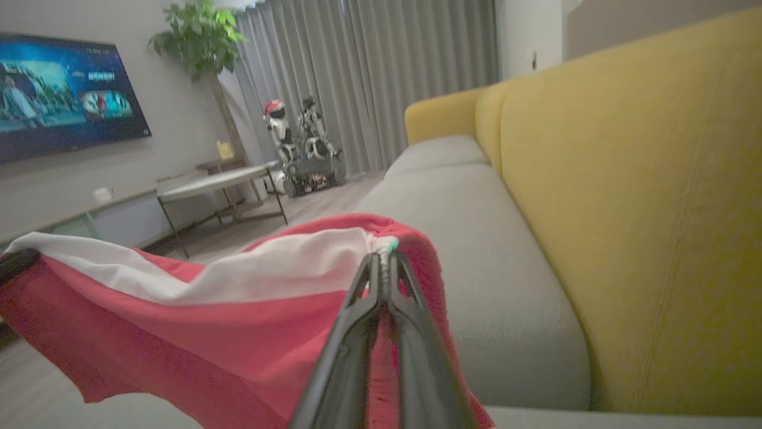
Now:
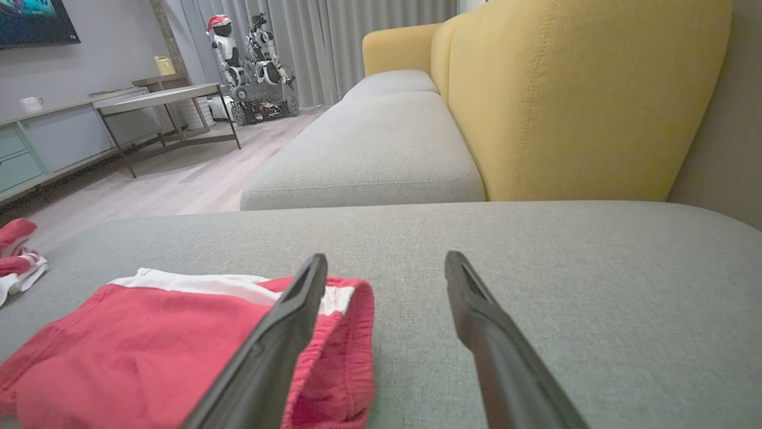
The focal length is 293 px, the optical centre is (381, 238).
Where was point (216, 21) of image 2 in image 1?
[272, 107]
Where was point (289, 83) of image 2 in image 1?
[336, 156]
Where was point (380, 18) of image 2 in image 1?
[421, 90]
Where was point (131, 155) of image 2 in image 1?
[190, 232]
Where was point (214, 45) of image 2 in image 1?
[270, 127]
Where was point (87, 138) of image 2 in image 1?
[148, 223]
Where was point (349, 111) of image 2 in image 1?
[390, 201]
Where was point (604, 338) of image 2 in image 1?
out of view
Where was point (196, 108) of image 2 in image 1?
[252, 184]
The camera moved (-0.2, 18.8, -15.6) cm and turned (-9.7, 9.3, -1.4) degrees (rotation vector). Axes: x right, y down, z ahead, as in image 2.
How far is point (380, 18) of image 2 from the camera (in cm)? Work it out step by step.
Match in image 1: (421, 90)
Lens distortion: small
Corrected for the turn = (421, 90) rotated by (9.7, -9.3, 1.4) degrees = (379, 24)
Parallax in y = 24 - 18 = 6 px, too small to triangulate
Depth ≈ 310.3 cm
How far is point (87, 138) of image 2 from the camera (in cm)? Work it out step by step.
Match in image 1: (148, 223)
Lens distortion: too large to triangulate
Depth ≈ 192.5 cm
